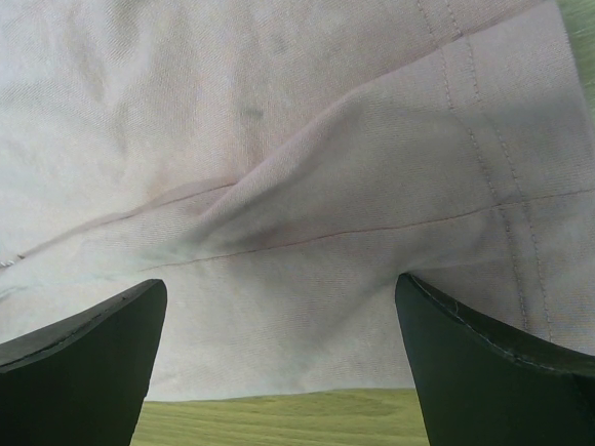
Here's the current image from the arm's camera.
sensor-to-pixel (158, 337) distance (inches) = 5.5
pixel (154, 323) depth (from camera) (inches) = 5.3
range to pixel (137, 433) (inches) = 11.0
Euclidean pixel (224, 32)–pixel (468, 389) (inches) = 5.3
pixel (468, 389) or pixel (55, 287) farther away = pixel (55, 287)
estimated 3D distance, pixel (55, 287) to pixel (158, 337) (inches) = 5.1
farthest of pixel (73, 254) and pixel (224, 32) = pixel (73, 254)
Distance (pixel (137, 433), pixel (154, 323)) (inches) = 7.6
